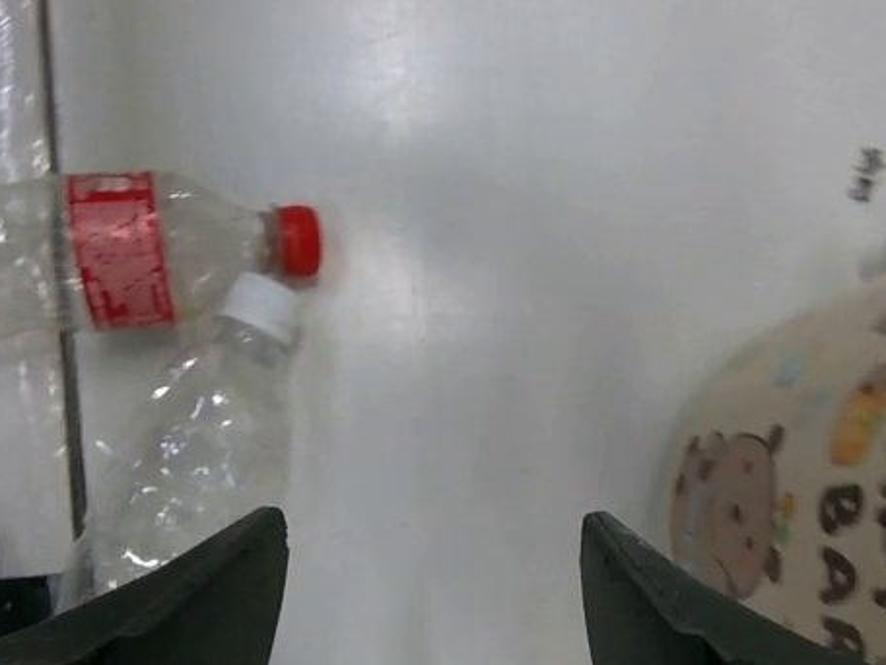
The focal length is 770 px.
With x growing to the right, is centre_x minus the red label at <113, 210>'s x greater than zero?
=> yes
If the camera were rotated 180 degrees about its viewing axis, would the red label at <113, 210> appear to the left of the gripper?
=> no
